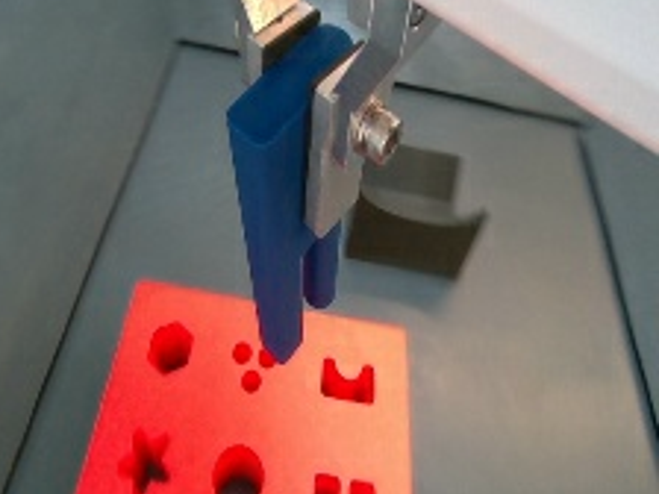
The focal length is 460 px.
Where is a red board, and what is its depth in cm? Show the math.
Location: (192, 404)
Edge pixels: (86, 464), (410, 464)
Span in the image = 410 - 86 = 324 px
True span ~ 22.9 cm
Distance = focal length * true span / span in the image = 460 * 22.9 / 324 = 32.5 cm
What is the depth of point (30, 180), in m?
0.42
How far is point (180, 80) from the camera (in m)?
0.60
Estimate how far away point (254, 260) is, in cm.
15.0
